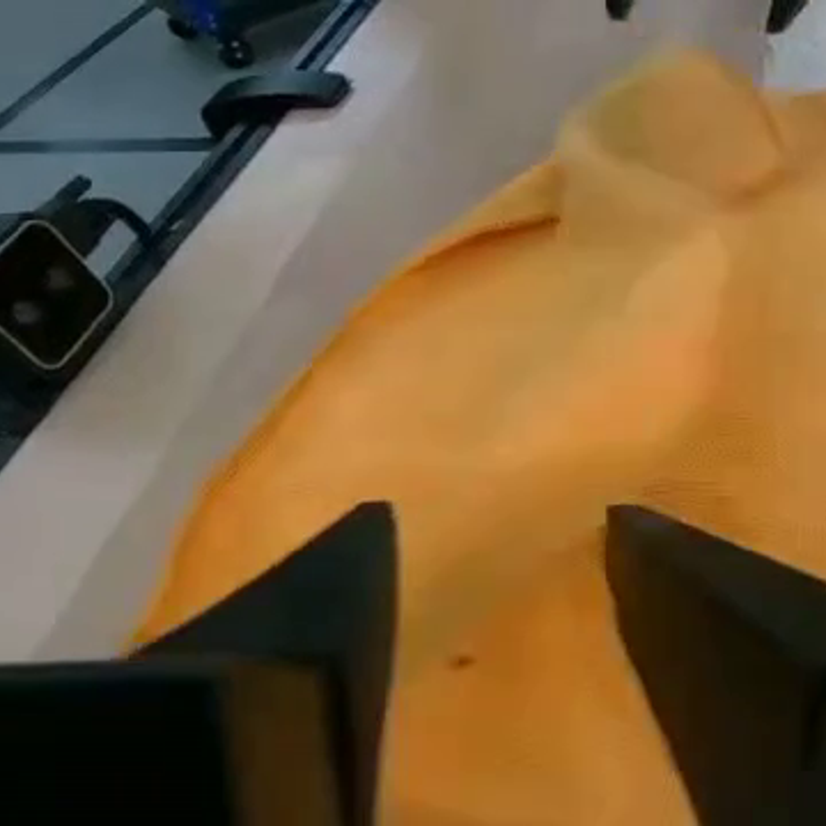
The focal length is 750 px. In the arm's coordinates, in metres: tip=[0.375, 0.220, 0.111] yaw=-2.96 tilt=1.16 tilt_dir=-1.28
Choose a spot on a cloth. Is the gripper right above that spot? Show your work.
Cloth: pixel (739, 331)
Where the gripper would land: (534, 666)
Gap right in the image ≈ 0.058 m
Gap up in the image ≈ 0.079 m
Image right, in the arm's axes = (cos(yaw), sin(yaw)) = (cos(-2.96), sin(-2.96)) = (-0.984, -0.181)
Image up, in the arm's axes = (-sin(yaw), cos(yaw)) = (0.181, -0.984)
Move = gap right × image right + gap up × image up = 0.058 × (-0.984, -0.181) + 0.079 × (0.181, -0.984) = (-0.043, -0.088) m
New position = tip + move = (0.375, 0.220) + (-0.043, -0.088) = (0.332, 0.132) m
Distance to move = √((-0.043)² + (-0.088)²) = 0.098 m
Lined up (within 0.02 m)? 0.098 ≥ 0.02, so no
